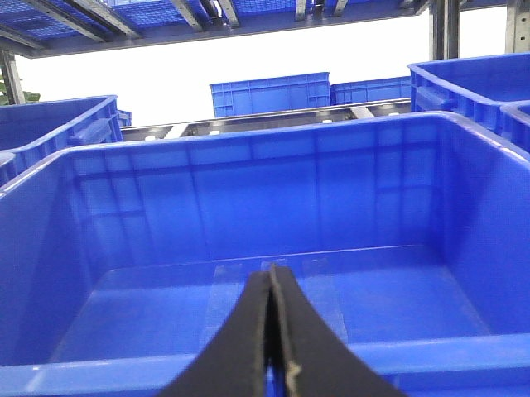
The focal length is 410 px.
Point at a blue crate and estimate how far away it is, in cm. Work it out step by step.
Position in the image: (287, 93)
Edges: (213, 101), (329, 88)
Size in pixels = √((329 - 213)² + (101 - 88)²) = 117 px
Physical size ≈ 42.9 cm
Depth = focal length × physical size / size in pixels = 410 × 42.9 / 117 = 150.3 cm
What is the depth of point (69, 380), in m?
0.168
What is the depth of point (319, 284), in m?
0.447
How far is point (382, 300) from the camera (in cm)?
41.6
